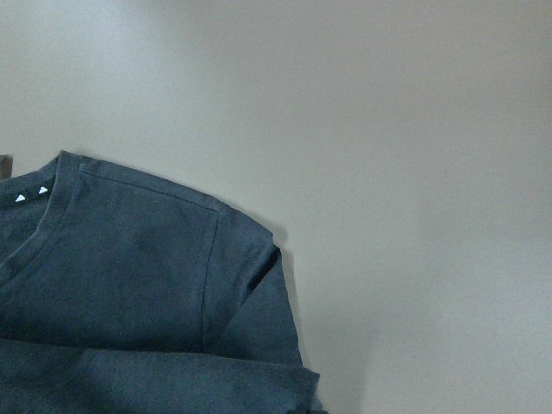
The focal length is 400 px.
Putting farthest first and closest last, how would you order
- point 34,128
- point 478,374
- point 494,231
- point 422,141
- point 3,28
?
point 3,28 → point 34,128 → point 422,141 → point 494,231 → point 478,374

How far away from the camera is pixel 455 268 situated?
0.949 ft

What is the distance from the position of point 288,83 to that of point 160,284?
0.629 ft

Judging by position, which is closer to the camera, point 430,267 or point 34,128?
point 430,267

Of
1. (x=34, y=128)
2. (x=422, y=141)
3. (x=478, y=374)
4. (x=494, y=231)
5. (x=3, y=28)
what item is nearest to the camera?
(x=478, y=374)

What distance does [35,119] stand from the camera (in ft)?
1.14

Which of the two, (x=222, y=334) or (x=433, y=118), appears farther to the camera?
(x=433, y=118)

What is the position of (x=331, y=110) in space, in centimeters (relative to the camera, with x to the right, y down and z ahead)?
(4.5, -7.8, 32.6)

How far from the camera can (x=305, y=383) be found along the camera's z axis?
265 millimetres

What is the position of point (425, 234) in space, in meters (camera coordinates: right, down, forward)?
(0.111, 0.021, 0.297)

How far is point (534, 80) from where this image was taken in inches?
12.43

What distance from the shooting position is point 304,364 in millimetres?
284

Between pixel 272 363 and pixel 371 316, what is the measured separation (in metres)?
0.08

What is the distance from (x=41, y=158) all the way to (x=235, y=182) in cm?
17.0

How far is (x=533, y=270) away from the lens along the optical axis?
28.4cm

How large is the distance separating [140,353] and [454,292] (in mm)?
228

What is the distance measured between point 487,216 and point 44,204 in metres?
0.34

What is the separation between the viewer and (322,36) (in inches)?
13.47

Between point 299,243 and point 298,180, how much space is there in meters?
0.05

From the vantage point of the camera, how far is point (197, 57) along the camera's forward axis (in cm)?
34.8

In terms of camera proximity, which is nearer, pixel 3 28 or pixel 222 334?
pixel 222 334

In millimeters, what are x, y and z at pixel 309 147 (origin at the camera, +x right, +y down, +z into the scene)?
(26, -47, 321)

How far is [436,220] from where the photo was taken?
299 millimetres
